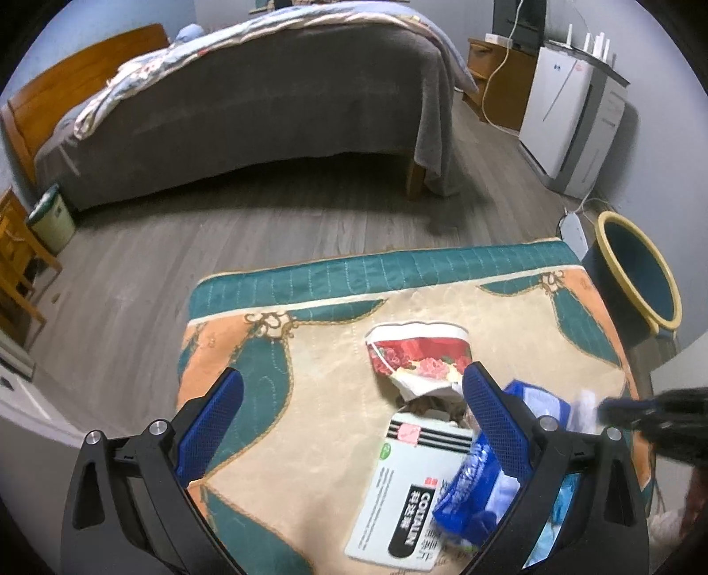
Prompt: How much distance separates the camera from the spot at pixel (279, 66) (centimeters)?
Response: Depth: 45.1cm.

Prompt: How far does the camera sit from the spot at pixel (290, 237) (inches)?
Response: That's 25.7in.

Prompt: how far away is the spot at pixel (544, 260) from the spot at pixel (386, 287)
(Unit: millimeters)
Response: That's roughly 216mm.

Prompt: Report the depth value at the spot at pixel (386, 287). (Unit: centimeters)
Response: It's about 27.3cm away.

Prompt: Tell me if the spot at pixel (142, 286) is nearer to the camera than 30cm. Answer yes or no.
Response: no

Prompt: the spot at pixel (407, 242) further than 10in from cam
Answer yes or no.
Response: yes

